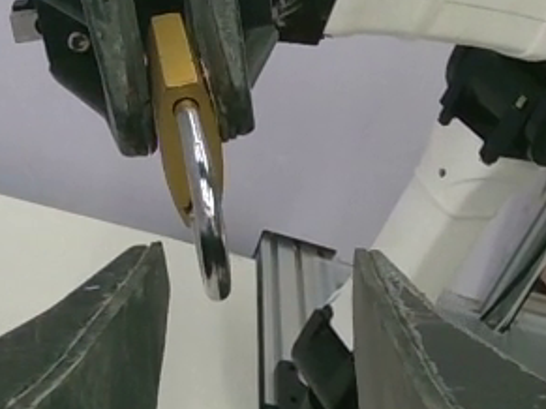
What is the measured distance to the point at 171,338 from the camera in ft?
2.58

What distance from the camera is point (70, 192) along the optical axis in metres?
0.93

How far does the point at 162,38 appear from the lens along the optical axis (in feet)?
0.58

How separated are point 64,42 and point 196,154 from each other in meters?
0.09

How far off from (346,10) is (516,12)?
11.9cm

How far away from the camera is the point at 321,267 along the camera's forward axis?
3.165 feet

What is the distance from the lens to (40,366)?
89mm

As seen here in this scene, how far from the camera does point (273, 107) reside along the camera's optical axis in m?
0.88

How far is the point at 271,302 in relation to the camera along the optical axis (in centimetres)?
87.5

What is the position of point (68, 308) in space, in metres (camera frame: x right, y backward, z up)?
(-0.027, -0.110, -0.014)

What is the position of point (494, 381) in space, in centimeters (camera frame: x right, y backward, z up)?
(2.3, -8.5, -1.8)

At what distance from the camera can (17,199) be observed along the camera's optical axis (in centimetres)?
88.1

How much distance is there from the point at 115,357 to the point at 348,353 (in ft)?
1.80

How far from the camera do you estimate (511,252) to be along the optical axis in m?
0.97

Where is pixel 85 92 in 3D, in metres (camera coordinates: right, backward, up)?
(-0.051, -0.222, 0.031)

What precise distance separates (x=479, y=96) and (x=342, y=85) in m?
0.36
